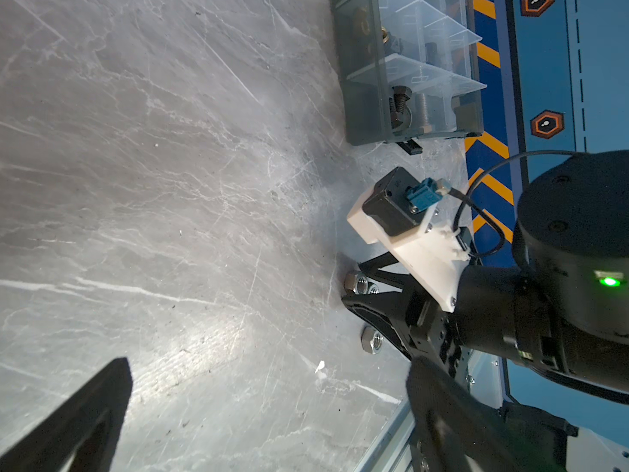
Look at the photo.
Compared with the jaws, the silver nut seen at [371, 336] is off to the right.
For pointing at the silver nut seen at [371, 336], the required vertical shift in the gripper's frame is down.
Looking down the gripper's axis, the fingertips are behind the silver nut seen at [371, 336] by 0.153 metres.
